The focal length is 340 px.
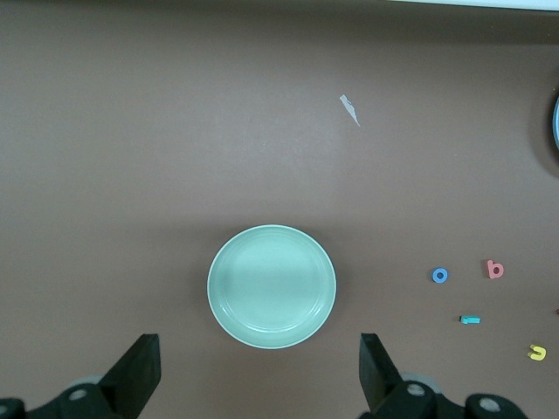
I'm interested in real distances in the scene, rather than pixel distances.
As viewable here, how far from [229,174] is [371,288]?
0.30 m

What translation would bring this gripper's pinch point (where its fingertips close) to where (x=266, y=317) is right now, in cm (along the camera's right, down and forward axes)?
(-1.5, 10.7, 38.7)

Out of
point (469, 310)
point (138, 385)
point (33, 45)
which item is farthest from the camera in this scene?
point (469, 310)

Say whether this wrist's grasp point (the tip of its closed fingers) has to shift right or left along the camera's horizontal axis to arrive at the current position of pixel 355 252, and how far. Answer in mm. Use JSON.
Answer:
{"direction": "right", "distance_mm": 130}

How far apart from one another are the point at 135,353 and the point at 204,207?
41.5 centimetres

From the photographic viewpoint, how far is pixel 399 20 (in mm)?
512

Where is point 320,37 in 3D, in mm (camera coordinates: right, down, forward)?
(59, -268, 511)

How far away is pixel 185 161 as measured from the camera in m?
0.53

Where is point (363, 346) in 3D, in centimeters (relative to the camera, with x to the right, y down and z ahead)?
(3.5, 5.6, 14.3)

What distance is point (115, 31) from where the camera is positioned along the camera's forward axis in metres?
0.50

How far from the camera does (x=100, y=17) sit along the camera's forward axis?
0.50 metres

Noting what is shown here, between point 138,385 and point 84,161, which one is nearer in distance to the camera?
point 138,385

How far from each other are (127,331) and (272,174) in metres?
0.35

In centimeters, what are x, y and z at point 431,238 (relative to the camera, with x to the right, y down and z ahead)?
(24.4, 4.2, 55.2)

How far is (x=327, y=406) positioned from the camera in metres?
0.58

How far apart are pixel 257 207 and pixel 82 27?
37.3cm

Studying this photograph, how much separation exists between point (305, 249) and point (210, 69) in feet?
1.02

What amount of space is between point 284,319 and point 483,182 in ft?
1.28

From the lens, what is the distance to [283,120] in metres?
0.52

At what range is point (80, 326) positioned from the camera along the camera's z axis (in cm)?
55.0

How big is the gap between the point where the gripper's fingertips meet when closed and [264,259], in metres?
0.38

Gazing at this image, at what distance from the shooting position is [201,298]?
1.807ft

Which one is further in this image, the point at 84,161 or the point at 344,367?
the point at 344,367

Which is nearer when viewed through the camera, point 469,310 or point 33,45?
point 33,45

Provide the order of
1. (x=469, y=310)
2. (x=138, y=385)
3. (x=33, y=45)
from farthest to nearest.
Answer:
(x=469, y=310), (x=33, y=45), (x=138, y=385)

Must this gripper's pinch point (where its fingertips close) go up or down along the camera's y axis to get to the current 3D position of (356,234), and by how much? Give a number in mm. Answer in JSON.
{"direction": "up", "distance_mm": 28}
